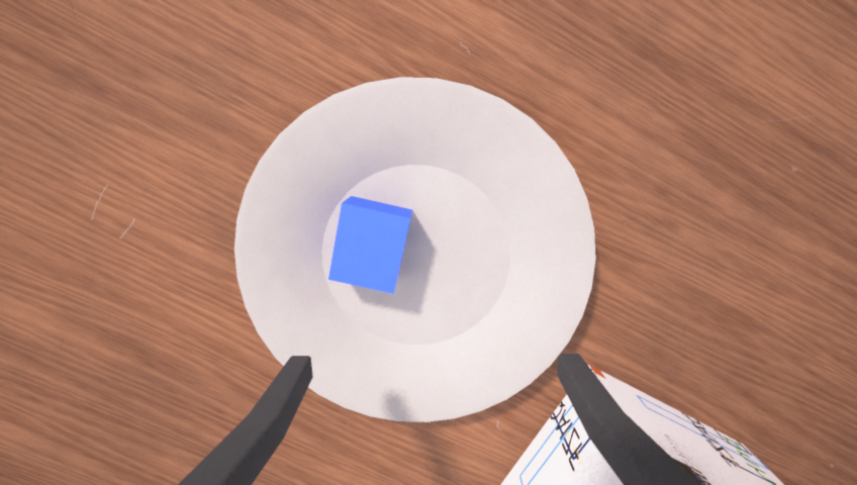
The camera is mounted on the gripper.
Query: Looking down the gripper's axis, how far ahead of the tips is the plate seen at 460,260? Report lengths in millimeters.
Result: 60 millimeters in the pointing direction.
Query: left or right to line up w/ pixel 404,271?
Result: Left.
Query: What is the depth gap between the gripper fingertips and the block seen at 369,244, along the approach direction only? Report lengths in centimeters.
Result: Something like 3.9 centimeters.
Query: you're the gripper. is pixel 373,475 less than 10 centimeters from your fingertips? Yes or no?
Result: no
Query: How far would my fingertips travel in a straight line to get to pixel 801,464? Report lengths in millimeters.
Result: It measures 237 millimeters.
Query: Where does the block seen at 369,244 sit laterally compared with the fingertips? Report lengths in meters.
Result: About 0.027 meters to the left.
